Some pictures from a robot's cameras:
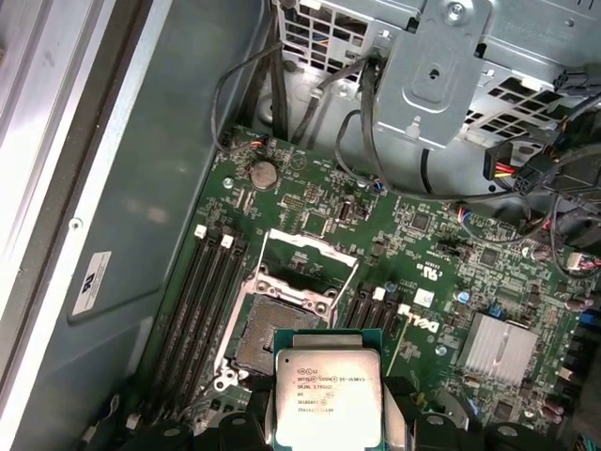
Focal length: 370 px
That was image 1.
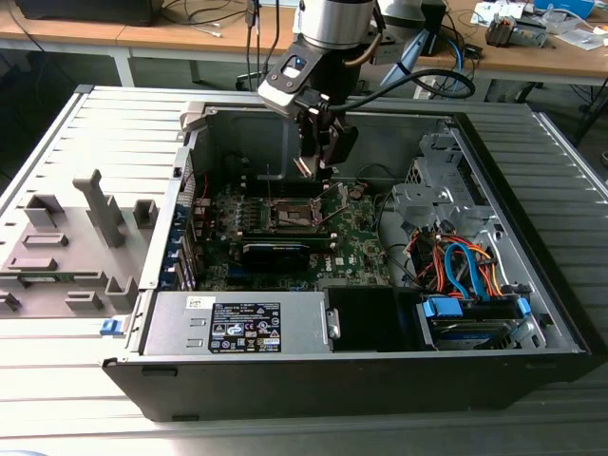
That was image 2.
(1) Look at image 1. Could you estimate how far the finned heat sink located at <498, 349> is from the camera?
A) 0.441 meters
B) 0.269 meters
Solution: B
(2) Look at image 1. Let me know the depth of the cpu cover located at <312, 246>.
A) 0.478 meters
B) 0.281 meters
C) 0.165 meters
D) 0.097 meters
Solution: B
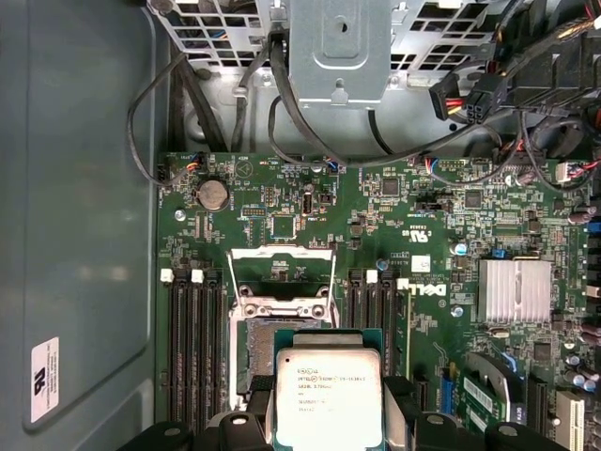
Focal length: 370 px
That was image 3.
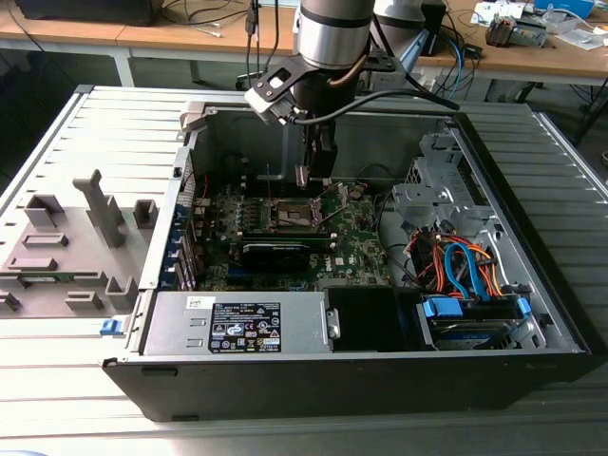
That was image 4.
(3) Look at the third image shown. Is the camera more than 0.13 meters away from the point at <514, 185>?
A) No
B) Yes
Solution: B
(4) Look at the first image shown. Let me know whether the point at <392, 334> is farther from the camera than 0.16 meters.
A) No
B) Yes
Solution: B
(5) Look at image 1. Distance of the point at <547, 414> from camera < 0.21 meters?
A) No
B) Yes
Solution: A
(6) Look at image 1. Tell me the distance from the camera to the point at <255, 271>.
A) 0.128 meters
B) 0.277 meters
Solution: B
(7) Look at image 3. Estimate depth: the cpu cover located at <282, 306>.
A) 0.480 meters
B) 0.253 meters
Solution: B
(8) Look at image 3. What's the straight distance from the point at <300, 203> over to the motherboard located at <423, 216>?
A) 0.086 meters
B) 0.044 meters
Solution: A
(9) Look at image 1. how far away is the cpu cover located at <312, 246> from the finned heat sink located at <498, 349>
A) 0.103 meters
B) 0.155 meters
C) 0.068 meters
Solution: B
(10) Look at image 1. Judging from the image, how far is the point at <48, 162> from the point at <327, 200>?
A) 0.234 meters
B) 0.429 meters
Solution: A
